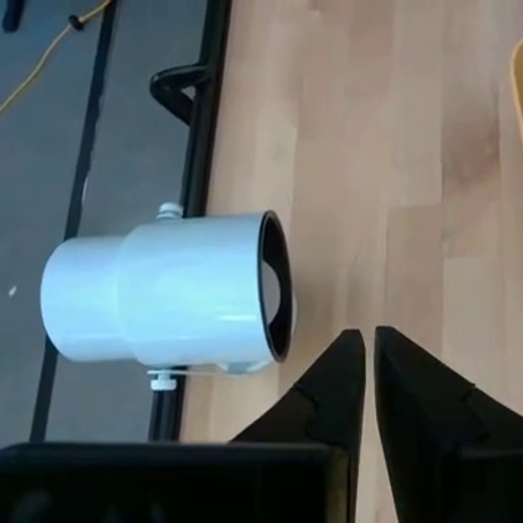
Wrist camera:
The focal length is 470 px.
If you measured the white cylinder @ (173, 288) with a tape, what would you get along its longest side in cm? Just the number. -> 17.4
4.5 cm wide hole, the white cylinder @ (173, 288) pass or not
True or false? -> False
